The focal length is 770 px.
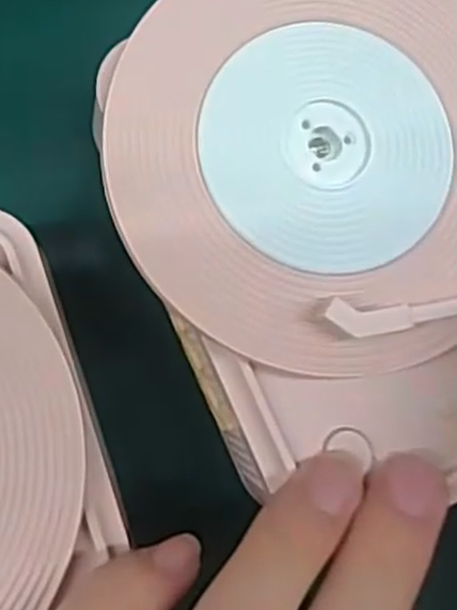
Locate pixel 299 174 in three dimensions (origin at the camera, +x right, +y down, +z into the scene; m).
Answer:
(0.016, -0.031, 0.180)

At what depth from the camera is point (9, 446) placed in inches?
6.51

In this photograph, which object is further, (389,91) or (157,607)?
(389,91)

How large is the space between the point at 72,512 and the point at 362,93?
0.11 metres

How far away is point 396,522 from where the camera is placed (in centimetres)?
17.4

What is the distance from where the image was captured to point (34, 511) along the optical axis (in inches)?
6.54

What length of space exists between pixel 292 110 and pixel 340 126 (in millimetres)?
12

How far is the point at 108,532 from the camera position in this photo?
0.17 meters

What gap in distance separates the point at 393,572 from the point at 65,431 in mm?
69

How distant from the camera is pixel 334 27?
18.0 centimetres

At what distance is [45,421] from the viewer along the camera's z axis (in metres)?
0.17

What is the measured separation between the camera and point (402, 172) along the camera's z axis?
0.600 ft

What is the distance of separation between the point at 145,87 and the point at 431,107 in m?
0.07

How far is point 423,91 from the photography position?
7.23 inches

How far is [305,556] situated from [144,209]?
0.245 ft

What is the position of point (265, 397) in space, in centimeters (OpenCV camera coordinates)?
(0.7, 1.9, 18.0)

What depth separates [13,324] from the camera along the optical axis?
165 millimetres

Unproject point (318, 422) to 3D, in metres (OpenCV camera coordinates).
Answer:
(0.019, 0.024, 0.184)

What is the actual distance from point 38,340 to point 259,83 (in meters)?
0.08
